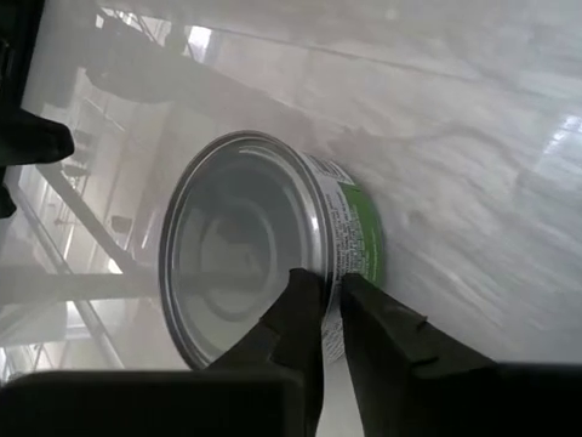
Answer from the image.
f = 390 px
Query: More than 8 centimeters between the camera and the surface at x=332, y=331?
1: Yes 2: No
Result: 1
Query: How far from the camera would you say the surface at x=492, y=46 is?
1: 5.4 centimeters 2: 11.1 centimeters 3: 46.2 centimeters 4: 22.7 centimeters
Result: 2
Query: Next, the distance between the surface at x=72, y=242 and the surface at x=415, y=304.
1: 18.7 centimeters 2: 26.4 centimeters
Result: 2
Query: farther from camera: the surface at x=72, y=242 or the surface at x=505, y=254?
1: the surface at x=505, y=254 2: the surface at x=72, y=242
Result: 2
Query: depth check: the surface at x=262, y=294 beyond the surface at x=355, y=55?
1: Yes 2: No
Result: 2
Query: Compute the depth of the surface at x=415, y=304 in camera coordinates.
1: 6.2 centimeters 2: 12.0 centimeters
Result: 2
